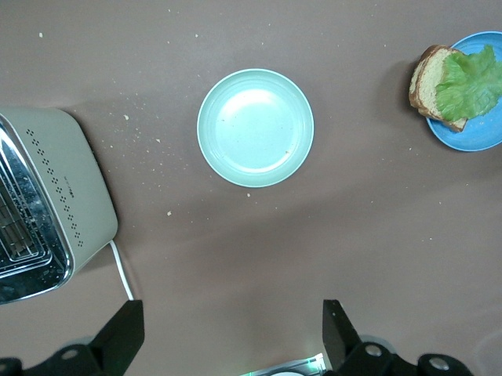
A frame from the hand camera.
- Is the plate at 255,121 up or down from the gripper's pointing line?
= up
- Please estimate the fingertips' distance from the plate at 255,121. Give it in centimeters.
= 40.9
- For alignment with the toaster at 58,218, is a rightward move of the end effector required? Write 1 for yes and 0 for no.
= 0
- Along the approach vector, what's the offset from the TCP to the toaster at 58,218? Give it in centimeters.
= 22.2
